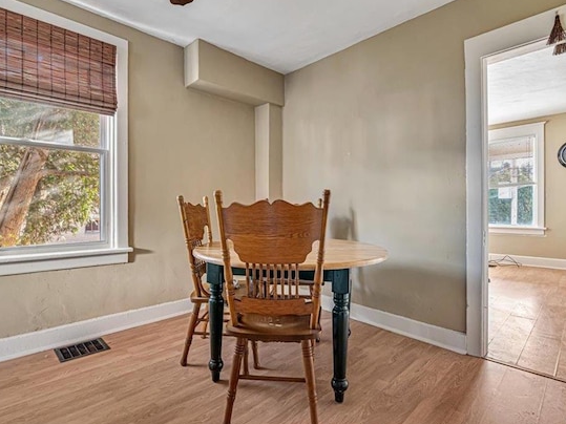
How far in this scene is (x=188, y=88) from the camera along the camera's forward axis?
2974 mm

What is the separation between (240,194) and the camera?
3438 mm

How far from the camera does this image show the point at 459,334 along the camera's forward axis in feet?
7.49

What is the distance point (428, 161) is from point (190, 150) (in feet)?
6.90

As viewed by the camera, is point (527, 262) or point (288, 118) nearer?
point (288, 118)

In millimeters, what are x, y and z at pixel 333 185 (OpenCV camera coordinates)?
(494, -267, 3138)

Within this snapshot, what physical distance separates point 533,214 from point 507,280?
1826 mm

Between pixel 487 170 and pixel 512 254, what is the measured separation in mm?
4492

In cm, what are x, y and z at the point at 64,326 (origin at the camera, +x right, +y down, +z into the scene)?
(-161, 85, 223)

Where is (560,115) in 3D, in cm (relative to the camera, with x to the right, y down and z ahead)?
(443, -154, 523)

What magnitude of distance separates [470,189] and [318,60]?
1941mm

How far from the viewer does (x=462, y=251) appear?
230cm

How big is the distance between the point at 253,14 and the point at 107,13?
1153 millimetres

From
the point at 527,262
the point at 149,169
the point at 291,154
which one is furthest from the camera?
the point at 527,262

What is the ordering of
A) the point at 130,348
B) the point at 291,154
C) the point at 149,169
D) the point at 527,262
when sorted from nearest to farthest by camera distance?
1. the point at 130,348
2. the point at 149,169
3. the point at 291,154
4. the point at 527,262

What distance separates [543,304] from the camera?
3323mm

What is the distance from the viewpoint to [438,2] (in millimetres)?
2343

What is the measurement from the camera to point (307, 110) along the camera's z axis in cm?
334

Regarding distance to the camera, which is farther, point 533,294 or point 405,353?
point 533,294

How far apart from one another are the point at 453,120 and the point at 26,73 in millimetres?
2992

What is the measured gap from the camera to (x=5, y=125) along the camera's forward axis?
6.66 ft

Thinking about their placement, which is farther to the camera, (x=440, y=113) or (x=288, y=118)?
(x=288, y=118)

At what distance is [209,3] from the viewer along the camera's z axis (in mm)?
2268
